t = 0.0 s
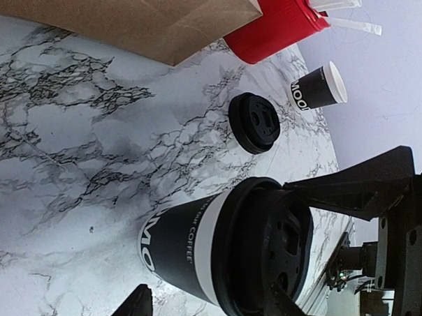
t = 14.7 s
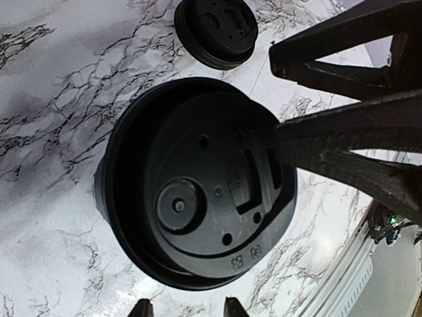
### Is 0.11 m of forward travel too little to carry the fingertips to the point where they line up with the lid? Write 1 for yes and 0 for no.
1

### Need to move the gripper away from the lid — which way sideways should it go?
left

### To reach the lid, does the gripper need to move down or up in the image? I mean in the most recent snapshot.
up

